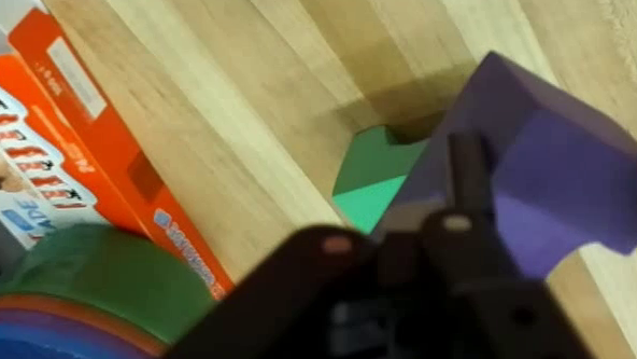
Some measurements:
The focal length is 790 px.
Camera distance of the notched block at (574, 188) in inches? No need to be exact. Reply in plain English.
The camera is separated from the notched block at (574, 188) by 6 inches.
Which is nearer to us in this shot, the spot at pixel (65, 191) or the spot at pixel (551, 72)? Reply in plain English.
From the camera's viewpoint, the closer of the spot at pixel (65, 191) and the spot at pixel (551, 72) is the spot at pixel (551, 72).
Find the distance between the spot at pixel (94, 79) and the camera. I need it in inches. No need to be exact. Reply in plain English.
Along the camera's viewing axis, the spot at pixel (94, 79) is 14 inches out.
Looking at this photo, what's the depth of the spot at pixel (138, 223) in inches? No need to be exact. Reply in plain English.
In camera coordinates, the spot at pixel (138, 223) has a depth of 16 inches.
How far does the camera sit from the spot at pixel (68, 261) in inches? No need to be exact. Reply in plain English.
The range from the camera to the spot at pixel (68, 261) is 15 inches.
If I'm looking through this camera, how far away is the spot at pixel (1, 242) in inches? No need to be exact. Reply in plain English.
From where the picture was taken, the spot at pixel (1, 242) is about 101 inches away.
